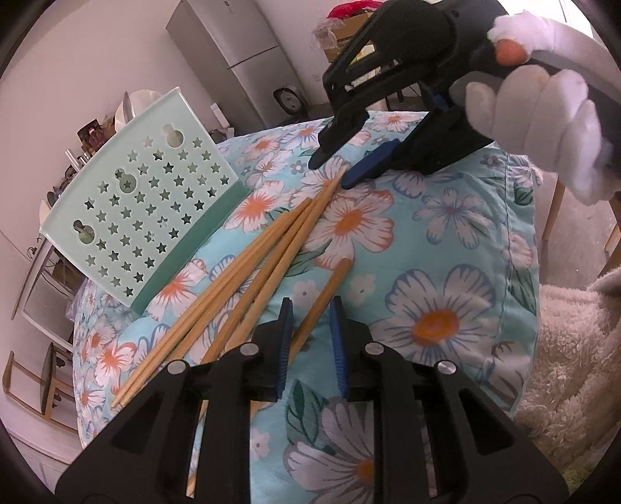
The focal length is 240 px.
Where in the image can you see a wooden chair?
(31,384)

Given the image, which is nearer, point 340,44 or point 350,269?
point 350,269

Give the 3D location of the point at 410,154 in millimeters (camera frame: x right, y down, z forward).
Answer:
(74, -70, 161)

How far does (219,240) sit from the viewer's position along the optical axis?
20.4cm

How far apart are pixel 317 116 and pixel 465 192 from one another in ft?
6.811

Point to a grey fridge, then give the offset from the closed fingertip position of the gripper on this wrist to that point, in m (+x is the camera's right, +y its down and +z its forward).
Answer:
(233,50), offset (-0.657, -1.665, 1.268)

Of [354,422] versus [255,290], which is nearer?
[354,422]

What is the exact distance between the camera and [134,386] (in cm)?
12.1

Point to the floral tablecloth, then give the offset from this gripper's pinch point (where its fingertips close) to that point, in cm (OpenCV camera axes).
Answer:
(446, 232), offset (7.6, -4.2, -1.1)

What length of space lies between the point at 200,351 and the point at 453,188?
0.200 metres

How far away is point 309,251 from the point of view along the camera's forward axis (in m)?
0.156

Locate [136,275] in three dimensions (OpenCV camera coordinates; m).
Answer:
(-0.170, 0.028, 0.184)

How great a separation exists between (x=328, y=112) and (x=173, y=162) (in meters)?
2.033

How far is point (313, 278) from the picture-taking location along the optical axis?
0.139 meters

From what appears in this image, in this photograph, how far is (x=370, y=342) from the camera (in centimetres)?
8.0

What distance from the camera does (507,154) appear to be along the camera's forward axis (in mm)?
139

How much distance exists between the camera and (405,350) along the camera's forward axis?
0.091 metres

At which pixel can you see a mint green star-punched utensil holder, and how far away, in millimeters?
(155, 201), 185 millimeters

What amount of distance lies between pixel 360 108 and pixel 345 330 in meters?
0.132

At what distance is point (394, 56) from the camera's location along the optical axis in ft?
0.327

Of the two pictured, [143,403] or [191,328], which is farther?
[191,328]

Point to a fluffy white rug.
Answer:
(562, 349)
